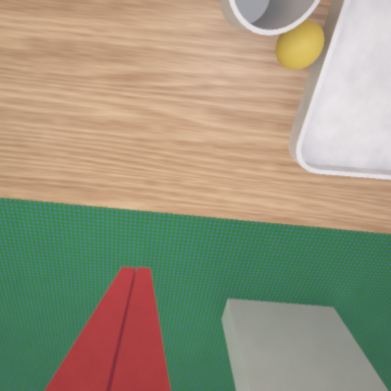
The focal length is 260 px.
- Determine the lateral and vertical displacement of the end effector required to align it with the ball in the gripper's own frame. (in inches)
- Right by 4.7 inches, up by 3.0 inches
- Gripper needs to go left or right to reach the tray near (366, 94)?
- Right
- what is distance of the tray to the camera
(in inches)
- Around 10.7 inches
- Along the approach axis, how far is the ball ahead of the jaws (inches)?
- Around 7.6 inches
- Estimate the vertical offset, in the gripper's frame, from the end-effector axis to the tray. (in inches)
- Up by 1.3 inches
